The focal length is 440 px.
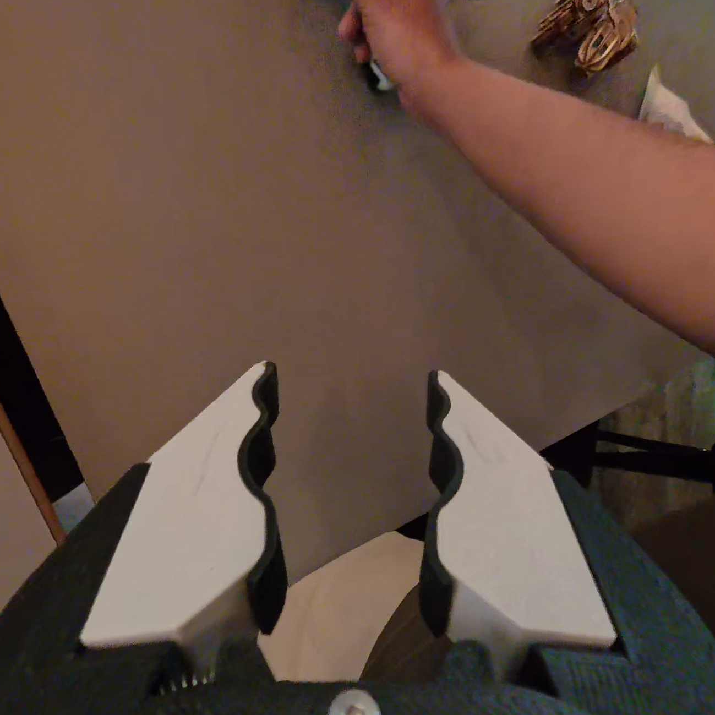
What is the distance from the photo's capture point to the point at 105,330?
30.9 cm

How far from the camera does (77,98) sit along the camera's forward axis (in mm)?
302

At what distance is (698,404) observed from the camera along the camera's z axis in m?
2.122

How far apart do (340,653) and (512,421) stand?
304 millimetres

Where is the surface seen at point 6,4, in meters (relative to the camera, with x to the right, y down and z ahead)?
(-0.199, -0.196, 0.286)

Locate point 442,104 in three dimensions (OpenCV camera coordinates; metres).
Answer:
(0.059, -0.167, 0.328)

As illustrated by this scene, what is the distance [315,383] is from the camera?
38.3 centimetres

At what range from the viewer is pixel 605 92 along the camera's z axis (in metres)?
0.546

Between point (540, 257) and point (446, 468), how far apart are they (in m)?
0.467

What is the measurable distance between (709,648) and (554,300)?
0.513 meters

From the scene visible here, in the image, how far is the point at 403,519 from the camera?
43.1 cm

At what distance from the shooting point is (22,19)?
28.9 centimetres

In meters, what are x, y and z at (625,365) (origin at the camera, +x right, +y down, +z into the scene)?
(0.367, 0.018, 0.605)

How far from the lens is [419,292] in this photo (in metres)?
0.433

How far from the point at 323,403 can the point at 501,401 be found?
0.714 feet

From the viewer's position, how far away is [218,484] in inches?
3.39
